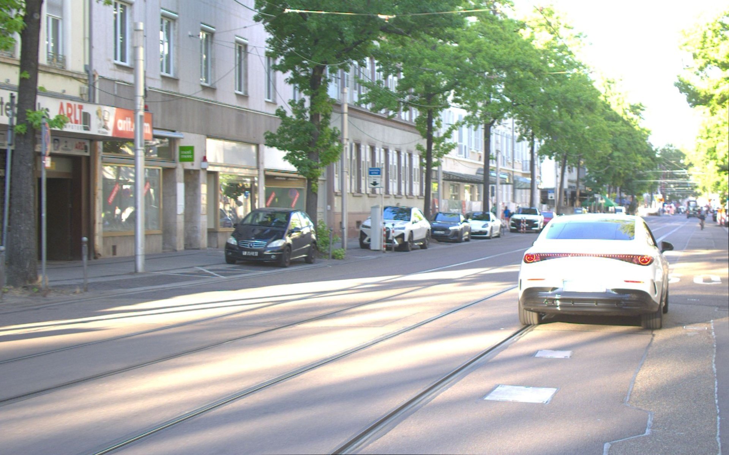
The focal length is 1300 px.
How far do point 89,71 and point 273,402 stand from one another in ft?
84.5

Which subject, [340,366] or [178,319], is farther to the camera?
[178,319]

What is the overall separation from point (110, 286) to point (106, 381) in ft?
47.1

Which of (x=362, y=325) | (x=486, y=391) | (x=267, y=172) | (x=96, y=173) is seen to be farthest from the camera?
(x=267, y=172)

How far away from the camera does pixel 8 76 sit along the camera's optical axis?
30638 mm

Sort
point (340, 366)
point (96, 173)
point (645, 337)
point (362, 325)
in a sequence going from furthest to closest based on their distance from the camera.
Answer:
point (96, 173) → point (362, 325) → point (645, 337) → point (340, 366)

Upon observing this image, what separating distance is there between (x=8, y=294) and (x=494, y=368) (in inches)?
508

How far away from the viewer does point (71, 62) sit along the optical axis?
34.0 m

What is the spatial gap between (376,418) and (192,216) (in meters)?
32.6

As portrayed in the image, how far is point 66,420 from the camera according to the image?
30.2 ft

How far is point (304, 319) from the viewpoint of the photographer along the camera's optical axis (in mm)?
18454

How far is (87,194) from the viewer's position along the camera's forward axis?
34.9 metres

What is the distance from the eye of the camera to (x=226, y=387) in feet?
36.0

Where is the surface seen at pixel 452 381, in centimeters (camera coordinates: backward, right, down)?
(-1149, 79, 140)

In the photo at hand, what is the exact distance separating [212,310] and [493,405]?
10280 mm

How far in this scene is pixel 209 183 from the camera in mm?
43145

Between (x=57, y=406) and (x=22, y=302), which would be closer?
(x=57, y=406)

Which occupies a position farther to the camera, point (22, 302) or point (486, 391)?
point (22, 302)

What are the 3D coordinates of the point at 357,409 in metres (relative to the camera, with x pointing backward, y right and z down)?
(-9.79, -0.03, 1.40)

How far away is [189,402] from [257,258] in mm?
26202

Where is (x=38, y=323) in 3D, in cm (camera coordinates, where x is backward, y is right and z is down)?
(-1770, -440, 136)

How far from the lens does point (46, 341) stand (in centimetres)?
1526

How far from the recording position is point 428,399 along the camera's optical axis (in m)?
10.3
